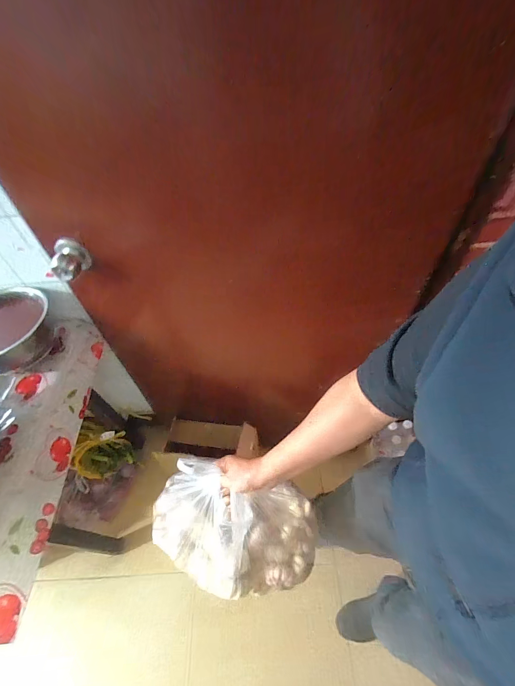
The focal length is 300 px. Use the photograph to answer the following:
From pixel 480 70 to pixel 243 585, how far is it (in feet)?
2.847

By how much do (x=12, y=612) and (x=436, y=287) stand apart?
3.258 feet

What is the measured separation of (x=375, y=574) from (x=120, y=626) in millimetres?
913

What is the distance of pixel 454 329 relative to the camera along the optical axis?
9.47 inches

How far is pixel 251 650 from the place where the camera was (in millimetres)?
987

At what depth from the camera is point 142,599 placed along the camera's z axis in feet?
3.522

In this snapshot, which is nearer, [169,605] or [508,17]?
[508,17]

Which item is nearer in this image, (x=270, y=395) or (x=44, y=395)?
(x=44, y=395)

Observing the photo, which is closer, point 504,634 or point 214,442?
point 504,634

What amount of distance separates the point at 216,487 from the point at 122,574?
3.021 ft

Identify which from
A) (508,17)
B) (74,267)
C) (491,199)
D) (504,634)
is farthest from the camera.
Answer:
(74,267)

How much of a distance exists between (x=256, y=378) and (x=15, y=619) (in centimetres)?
85.3

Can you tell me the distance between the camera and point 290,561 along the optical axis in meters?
0.589

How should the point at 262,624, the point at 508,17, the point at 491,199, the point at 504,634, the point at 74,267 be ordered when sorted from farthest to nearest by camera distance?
the point at 262,624
the point at 74,267
the point at 491,199
the point at 508,17
the point at 504,634

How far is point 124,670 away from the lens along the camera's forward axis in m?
0.976

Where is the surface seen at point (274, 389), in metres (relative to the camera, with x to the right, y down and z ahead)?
(0.070, 0.188, 1.209)

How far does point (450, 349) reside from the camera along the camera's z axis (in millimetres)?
246

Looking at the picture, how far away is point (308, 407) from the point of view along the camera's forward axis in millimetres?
1235

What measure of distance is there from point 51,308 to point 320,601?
1.319m

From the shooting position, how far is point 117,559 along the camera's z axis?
112.1 centimetres

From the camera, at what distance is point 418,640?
1.767 feet

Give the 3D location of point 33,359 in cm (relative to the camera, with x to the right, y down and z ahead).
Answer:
(-57.9, 4.3, 77.0)

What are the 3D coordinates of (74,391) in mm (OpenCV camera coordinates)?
(-479, 127, 780)
